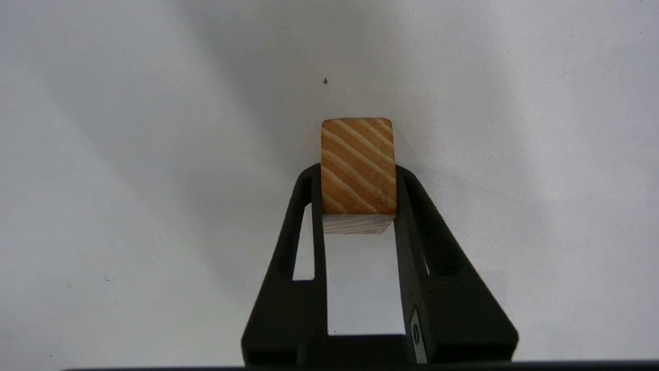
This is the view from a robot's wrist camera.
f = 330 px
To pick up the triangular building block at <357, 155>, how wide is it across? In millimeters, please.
23 millimeters.
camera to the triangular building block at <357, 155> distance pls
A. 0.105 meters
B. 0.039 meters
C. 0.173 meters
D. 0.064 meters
A.
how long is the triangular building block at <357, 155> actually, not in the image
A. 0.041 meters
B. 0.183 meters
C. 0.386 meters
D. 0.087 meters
A.
